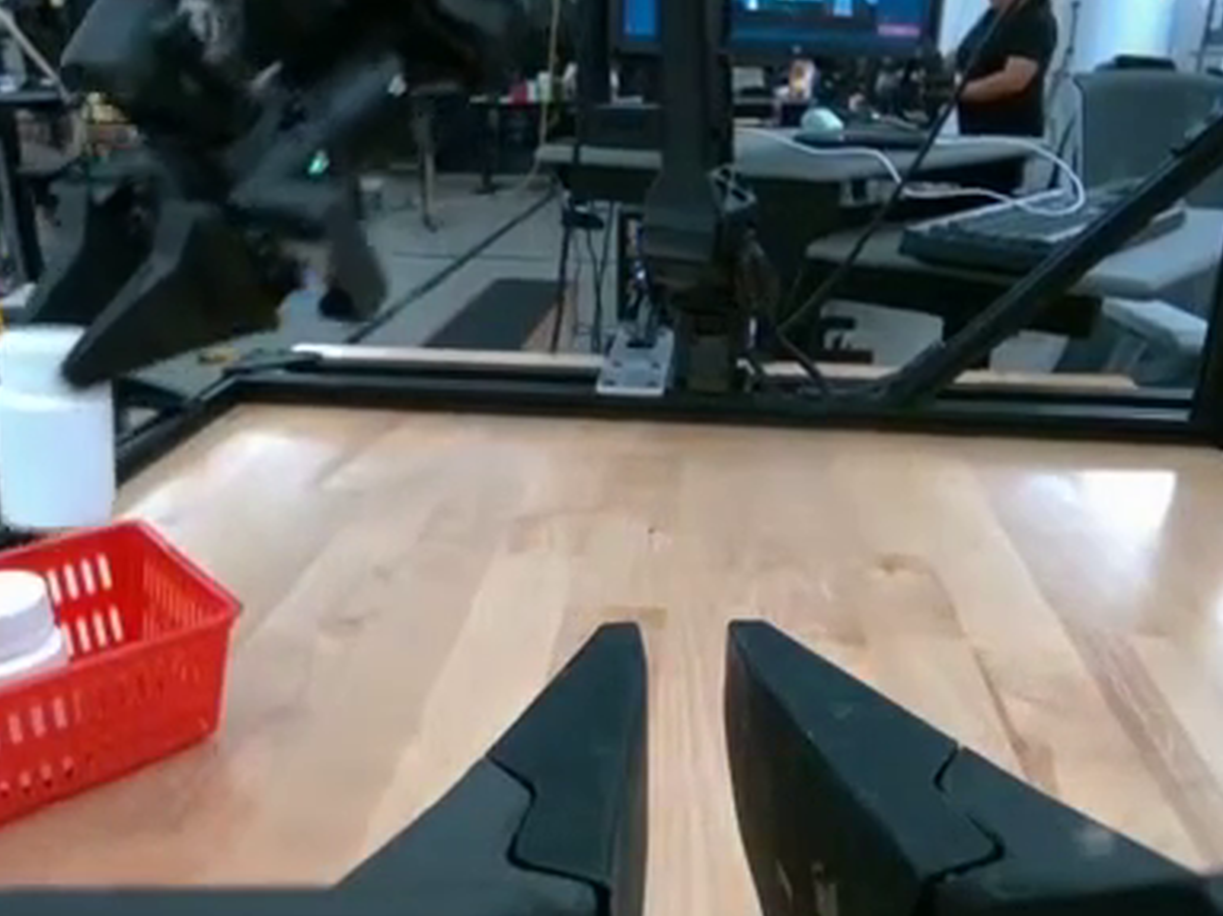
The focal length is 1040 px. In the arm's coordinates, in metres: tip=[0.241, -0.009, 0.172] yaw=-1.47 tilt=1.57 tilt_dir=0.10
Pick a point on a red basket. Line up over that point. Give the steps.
Red basket: at (20, 748)
Going straight down, the gripper lands: below the image
Offset right in the image ≈ -0.201 m
Offset up in the image ≈ 0.205 m
Image right, in the arm's axes = (cos(yaw), sin(yaw)) = (cos(-1.47), sin(-1.47)) = (0.101, -0.995)
Image up, in the arm's axes = (-sin(yaw), cos(yaw)) = (0.995, 0.101)
Move = offset right · image right + offset up · image up = -0.201 · (0.101, -0.995) + 0.205 · (0.995, 0.101) = (0.184, 0.221) m
Target = tip + move = (0.241, -0.009) + (0.184, 0.221) = (0.425, 0.212) m
Length of the move = √(0.184² + 0.221²) = 0.288 m
Lined up before moving (within 0.02 m)? 0.288 ≥ 0.02, so no
